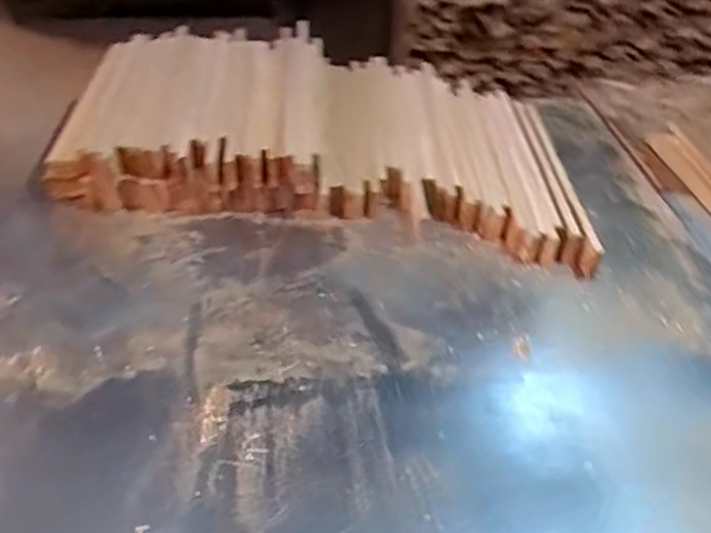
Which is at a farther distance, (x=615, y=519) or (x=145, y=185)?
(x=145, y=185)

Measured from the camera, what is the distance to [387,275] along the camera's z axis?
1023mm

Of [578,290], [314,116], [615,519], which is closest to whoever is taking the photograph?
[615,519]

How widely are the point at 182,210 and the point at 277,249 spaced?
192mm

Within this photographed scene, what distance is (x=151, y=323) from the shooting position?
908 mm

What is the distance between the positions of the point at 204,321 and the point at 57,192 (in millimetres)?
384

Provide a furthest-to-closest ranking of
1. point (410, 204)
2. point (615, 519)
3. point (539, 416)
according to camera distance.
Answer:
point (410, 204)
point (539, 416)
point (615, 519)

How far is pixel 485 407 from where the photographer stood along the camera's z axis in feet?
2.779

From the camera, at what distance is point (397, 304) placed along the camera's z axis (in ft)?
3.213

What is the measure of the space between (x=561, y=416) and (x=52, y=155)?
3.061 ft

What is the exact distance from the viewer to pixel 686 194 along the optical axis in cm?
119.3

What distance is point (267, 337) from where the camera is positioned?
0.912 meters

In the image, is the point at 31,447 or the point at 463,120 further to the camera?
the point at 463,120

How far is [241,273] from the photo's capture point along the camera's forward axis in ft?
3.262

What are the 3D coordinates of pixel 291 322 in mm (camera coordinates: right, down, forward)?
(-94, 82, 940)

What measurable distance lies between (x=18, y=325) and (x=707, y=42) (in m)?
2.477

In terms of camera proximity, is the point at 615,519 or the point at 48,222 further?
the point at 48,222

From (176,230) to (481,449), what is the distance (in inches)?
24.07

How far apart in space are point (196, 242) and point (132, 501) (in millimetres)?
464

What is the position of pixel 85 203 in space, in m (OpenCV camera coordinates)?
(-0.470, -0.109, 1.117)

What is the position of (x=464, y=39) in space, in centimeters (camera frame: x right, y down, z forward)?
(40.3, -83.8, 236.4)

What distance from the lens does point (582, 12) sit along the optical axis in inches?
90.94

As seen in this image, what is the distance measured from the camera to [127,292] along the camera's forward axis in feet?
3.095
